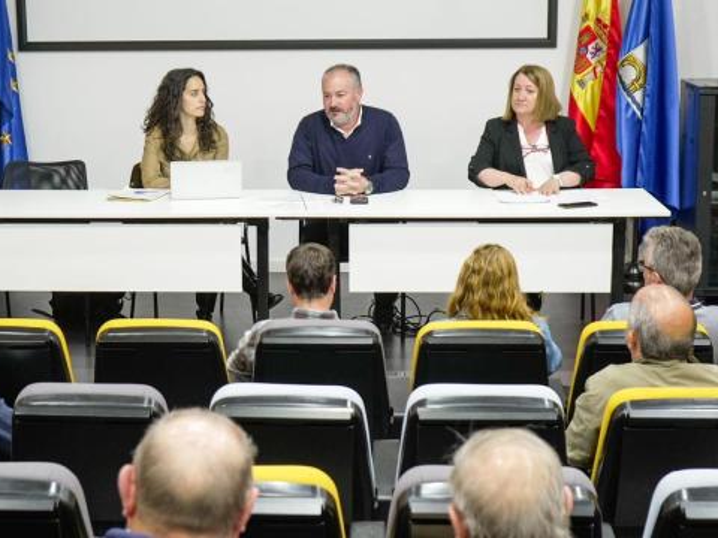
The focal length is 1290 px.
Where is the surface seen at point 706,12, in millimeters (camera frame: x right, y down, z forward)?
(2029, -1497, 7586)

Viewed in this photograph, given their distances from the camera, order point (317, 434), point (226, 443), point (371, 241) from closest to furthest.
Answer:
point (226, 443)
point (317, 434)
point (371, 241)

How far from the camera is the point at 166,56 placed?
303 inches

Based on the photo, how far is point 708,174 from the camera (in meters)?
7.11

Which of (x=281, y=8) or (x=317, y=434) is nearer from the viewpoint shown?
(x=317, y=434)

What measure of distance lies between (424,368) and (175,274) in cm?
238

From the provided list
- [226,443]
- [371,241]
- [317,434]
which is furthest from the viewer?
[371,241]

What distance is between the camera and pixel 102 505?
10.5ft

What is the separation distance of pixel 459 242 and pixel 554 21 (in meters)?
2.33

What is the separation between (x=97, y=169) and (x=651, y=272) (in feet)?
14.5

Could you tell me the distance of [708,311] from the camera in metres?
4.21

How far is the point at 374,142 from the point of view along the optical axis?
6401 millimetres

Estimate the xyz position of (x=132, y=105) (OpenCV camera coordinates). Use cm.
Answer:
(-136, -98, 775)

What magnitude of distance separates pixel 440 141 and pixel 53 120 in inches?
92.2

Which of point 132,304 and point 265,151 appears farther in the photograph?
point 265,151

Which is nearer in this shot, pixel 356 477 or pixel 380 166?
pixel 356 477

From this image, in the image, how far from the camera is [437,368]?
12.2 ft

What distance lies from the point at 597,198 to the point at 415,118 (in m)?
1.90

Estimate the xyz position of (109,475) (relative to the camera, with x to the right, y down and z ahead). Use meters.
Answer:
(-0.60, 0.50, 3.12)

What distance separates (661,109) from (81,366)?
360cm

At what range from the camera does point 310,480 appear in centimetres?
235

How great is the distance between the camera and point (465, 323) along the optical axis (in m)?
3.75

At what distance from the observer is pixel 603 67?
7.48 metres
